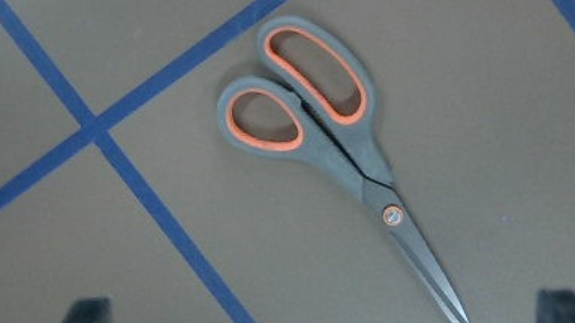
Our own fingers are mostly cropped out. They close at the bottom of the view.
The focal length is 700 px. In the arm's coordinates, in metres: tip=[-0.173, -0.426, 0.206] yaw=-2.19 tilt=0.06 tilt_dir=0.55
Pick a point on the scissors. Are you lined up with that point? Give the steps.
Scissors: pixel (325, 135)
Going straight down, the gripper lands at: (317, 142)
Gap right in the image ≈ 0.004 m
Gap up in the image ≈ 0.003 m
Image right, in the arm's axes = (cos(yaw), sin(yaw)) = (cos(-2.19), sin(-2.19)) = (-0.580, -0.814)
Image up, in the arm's axes = (-sin(yaw), cos(yaw)) = (0.814, -0.580)
Move = gap right · image right + gap up · image up = 0.004 · (-0.580, -0.814) + 0.003 · (0.814, -0.580) = (0.000, -0.005) m
Goal = tip + move = (-0.173, -0.426) + (0.000, -0.005) = (-0.173, -0.431) m
Distance to move = √(0.000² + (-0.005)²) = 0.005 m
Lined up (within 0.02 m)? 0.005 < 0.02, so yes
